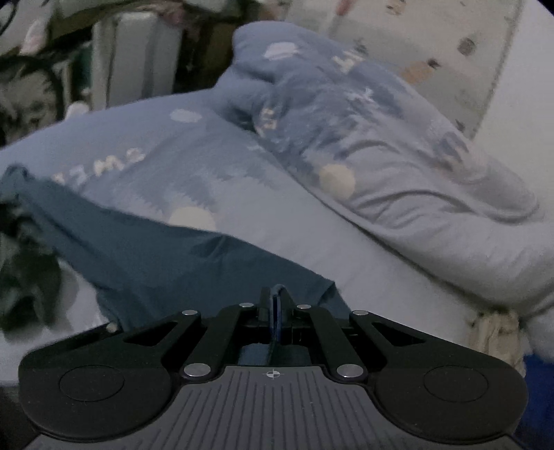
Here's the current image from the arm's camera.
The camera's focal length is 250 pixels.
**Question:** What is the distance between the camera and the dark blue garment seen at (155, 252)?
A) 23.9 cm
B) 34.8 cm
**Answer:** B

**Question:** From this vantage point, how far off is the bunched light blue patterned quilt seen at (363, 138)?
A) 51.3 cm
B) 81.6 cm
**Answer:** A

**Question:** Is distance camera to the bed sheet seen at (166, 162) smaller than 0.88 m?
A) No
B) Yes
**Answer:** B

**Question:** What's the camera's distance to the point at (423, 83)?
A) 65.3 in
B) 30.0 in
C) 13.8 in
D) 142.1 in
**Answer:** B

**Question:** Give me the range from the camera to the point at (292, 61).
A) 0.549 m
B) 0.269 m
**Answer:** A

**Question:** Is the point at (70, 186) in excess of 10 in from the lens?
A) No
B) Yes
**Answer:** B

